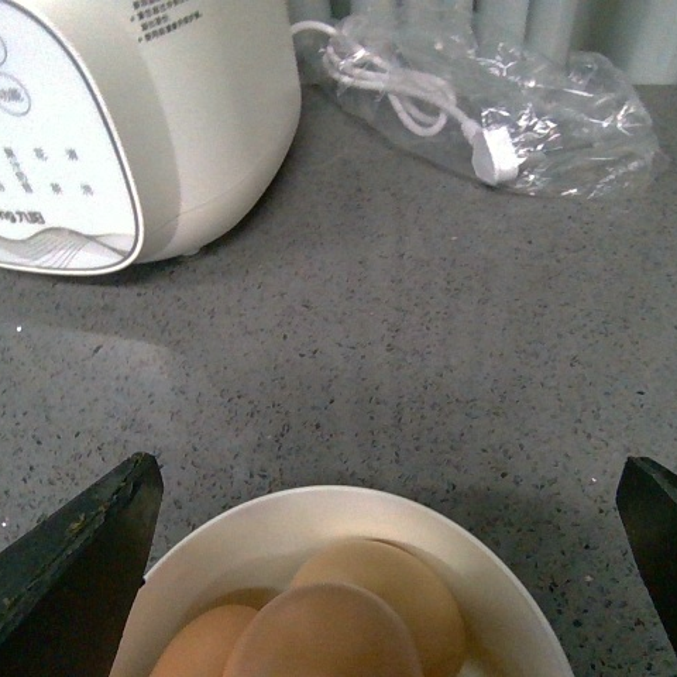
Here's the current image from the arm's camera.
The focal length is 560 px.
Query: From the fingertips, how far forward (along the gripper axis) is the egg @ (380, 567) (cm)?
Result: 2.5 centimetres
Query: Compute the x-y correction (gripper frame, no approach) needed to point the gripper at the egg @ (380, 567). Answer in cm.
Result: 0.4 centimetres right / 5.7 centimetres down
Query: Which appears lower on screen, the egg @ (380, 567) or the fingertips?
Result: the egg @ (380, 567)
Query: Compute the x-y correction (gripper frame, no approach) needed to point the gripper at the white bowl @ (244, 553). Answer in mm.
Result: 35 millimetres left / 64 millimetres down
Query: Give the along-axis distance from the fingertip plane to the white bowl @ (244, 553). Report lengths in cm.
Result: 3.5 centimetres
